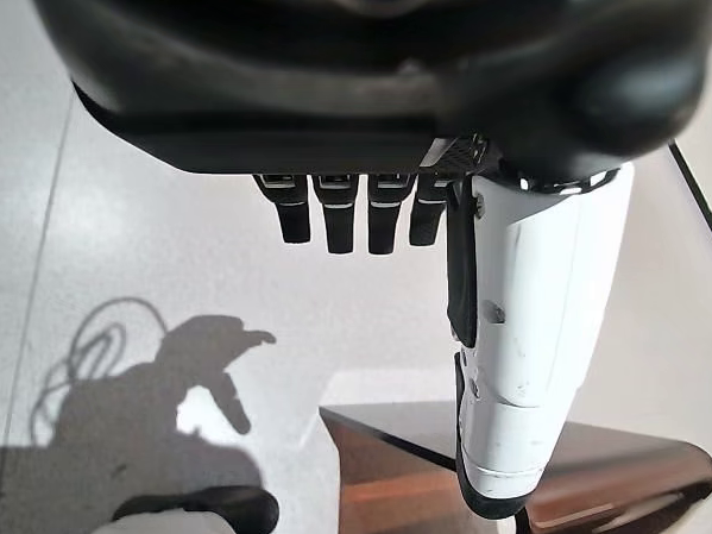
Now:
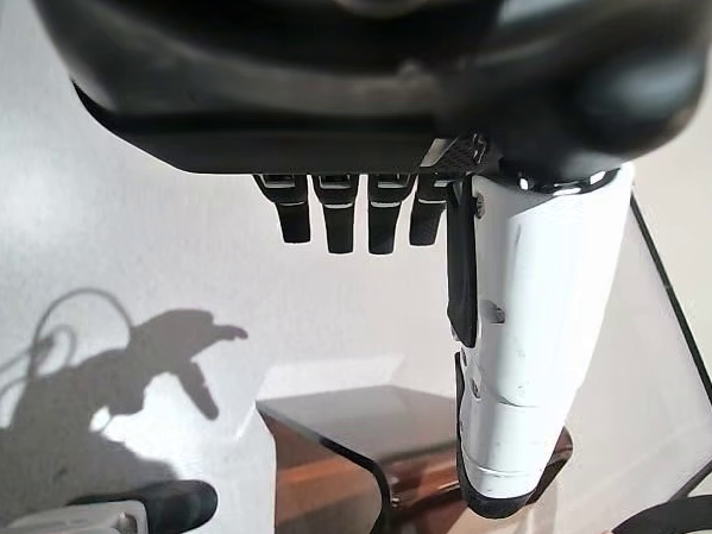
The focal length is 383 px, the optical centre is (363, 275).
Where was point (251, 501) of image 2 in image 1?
[313, 518]
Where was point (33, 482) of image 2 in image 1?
[93, 477]
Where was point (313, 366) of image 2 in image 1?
[378, 373]
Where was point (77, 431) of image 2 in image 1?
[139, 425]
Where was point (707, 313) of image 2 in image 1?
out of view
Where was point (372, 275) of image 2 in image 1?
[440, 279]
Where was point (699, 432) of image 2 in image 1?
out of view
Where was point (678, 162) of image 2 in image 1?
out of view
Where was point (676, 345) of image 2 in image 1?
out of view
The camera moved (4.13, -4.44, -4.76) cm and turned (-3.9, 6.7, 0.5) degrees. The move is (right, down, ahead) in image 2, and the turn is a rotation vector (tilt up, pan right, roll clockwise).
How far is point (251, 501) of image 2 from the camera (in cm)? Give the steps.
Match in image 1: (313, 518)
Lens distortion: small
Without the rotation = (313, 518) rotated by (3.9, -6.7, -0.5) degrees = (271, 488)
Disparity in x = 271 - 251 = 20 px
Pixels from centre = 271 - 363 = -92 px
Depth = (focal length * move right - pixels from centre * move ahead) / disparity = (383 * 4.13 - (-92) * (-4.76)) / 20 = (1581.79 - 437.92) / 20 = 1143.87 / 20 = 57.2 cm
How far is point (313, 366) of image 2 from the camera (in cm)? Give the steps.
Match in image 1: (378, 373)
Lens distortion: small
Without the rotation = (378, 373) rotated by (3.9, -6.7, -0.5) degrees = (334, 346)
Disparity in x = 334 - 313 = 21 px
Pixels from centre = 334 - 363 = -29 px
Depth = (focal length * move right - pixels from centre * move ahead) / disparity = (383 * 4.13 - (-29) * (-4.76)) / 21 = (1581.79 - 138.04) / 21 = 1443.75 / 21 = 68.8 cm
